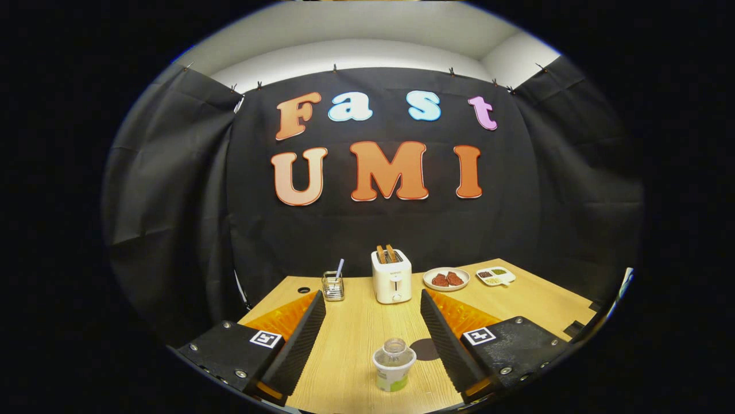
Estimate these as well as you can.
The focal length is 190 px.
1. How much distance lies between the surface at (329, 171) and the desk at (349, 339), point to point? Reply in plain English.
About 74.4 centimeters.
